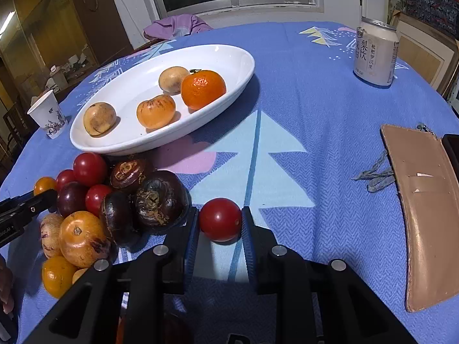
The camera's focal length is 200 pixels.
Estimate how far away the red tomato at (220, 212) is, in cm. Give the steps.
Physical size ≈ 2.6 cm
Edges: (220, 197), (220, 241)
Apparent size = 241 - 197 = 44 px
Depth = focal length × physical size / apparent size = 200 × 2.6 / 44 = 11.8 cm
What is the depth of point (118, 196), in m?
0.117
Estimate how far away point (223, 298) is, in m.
0.097
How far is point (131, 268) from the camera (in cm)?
6.5
